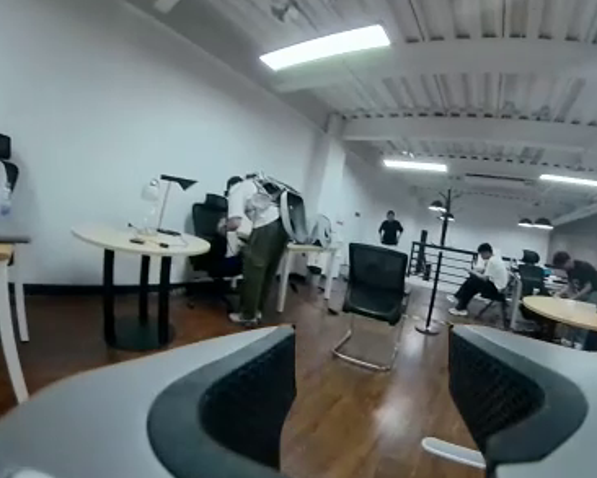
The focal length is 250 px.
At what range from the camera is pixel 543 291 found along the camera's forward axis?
214.8 centimetres

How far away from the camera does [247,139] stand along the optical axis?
9.726ft

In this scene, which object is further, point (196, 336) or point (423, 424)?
point (196, 336)

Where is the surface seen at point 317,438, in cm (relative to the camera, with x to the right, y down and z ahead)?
(3.4, 99.9, 109.0)

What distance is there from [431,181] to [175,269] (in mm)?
4684

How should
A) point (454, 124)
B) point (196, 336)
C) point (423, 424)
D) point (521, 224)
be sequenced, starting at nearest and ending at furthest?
point (423, 424)
point (196, 336)
point (454, 124)
point (521, 224)

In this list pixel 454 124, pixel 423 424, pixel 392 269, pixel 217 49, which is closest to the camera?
pixel 423 424

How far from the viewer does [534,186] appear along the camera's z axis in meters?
3.287

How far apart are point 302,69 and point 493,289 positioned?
155.60 inches

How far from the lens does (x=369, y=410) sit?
4.241 feet

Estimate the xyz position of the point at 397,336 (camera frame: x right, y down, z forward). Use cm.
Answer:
(95.7, 103.3, 231.2)

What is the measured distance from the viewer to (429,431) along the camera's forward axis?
107.2cm

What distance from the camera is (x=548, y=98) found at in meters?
1.511

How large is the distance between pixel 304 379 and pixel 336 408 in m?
0.335

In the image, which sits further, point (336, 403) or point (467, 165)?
point (467, 165)

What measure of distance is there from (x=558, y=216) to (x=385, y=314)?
4669 mm

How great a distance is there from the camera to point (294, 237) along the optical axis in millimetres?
2059

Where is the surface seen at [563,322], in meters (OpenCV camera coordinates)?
(1.435, 0.544, 0.850)

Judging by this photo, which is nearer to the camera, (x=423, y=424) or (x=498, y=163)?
(x=423, y=424)

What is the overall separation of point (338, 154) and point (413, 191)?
1.955 meters

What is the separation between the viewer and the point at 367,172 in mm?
5227

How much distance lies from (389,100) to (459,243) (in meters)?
3.411

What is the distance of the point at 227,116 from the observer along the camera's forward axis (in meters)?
2.681
